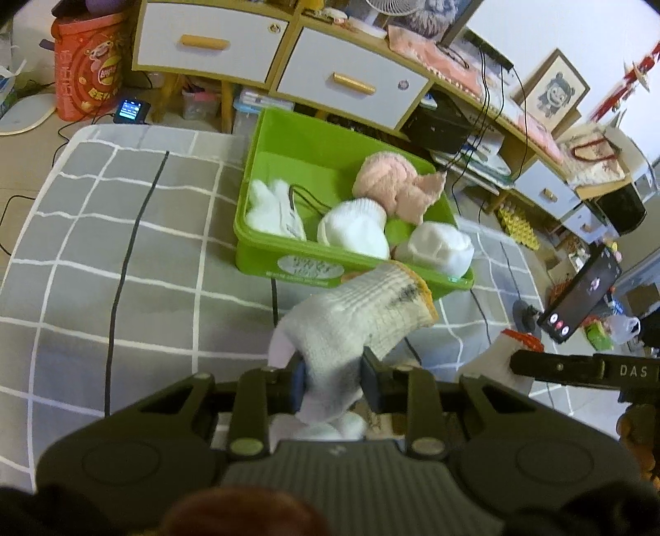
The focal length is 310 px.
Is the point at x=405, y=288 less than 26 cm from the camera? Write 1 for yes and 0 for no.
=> 1
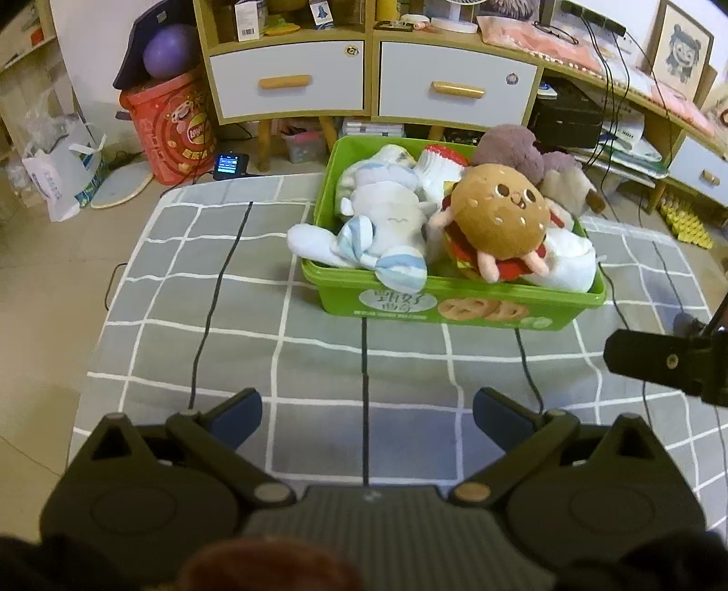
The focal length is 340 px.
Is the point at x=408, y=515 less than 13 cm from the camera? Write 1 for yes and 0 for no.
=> 1
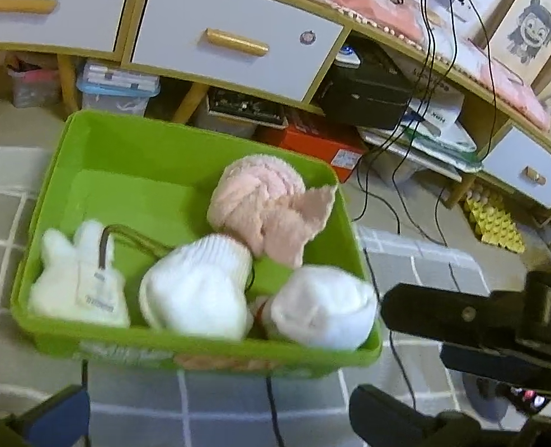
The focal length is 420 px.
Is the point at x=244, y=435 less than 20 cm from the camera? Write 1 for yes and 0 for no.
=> 0
